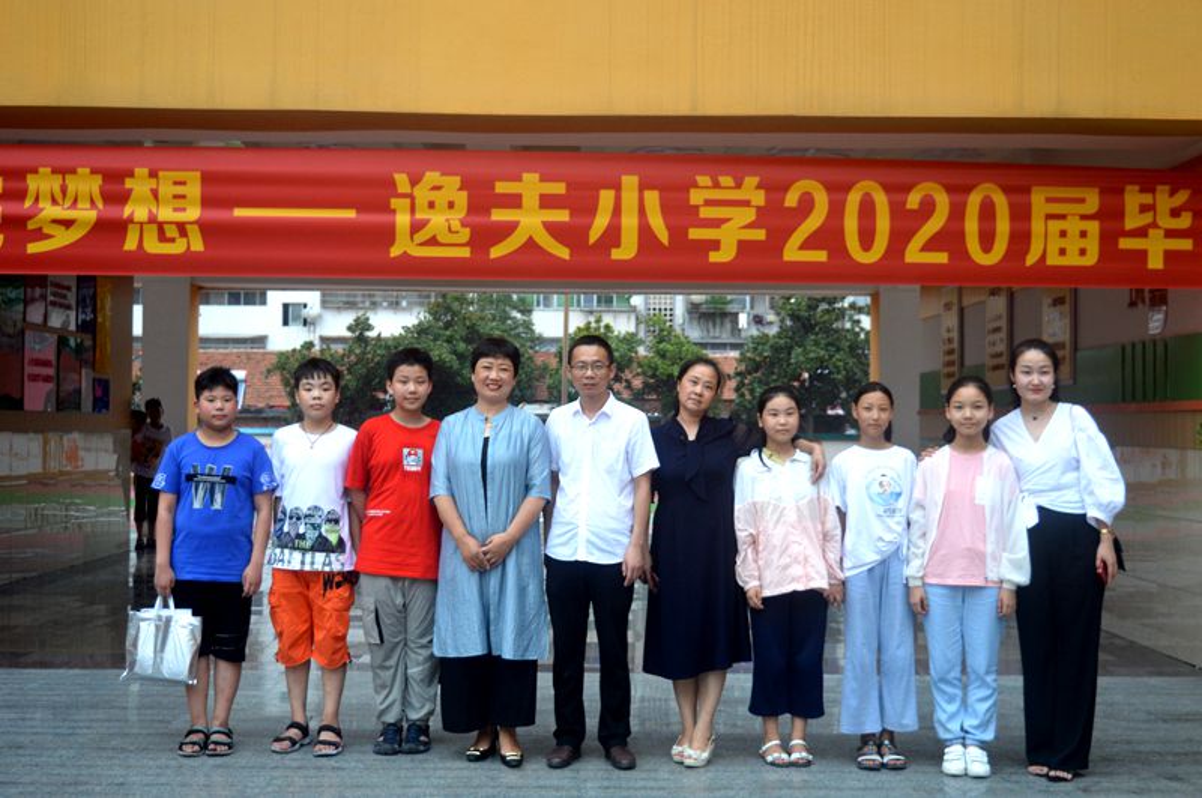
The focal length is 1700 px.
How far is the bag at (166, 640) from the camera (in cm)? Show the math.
Opposite edges: (161, 597), (161, 681)
True size ~ 32.7 cm
Size in the image = 681 - 597 = 84 px
Depth = focal length * true size / size in the image = 1700 * 32.7 / 84 = 661.8 cm
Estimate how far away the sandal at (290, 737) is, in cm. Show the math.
Opposite edges: (306, 723), (277, 753)
True size ~ 17.0 cm
Size in the image = sqrt((306 - 277)**2 + (753 - 723)**2) = 42 px
Depth = focal length * true size / size in the image = 1700 * 17.0 / 42 = 688.1 cm
